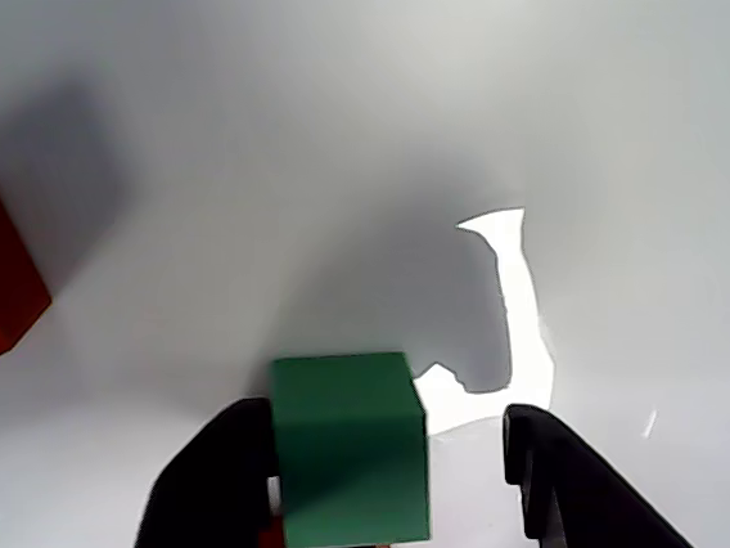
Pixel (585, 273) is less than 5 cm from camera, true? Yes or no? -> No.
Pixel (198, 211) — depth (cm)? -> 9.8
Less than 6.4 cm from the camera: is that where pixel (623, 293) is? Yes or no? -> No.
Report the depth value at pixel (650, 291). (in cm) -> 11.3
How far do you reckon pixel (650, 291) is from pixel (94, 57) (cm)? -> 9.7
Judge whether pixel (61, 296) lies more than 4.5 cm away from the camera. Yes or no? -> Yes.
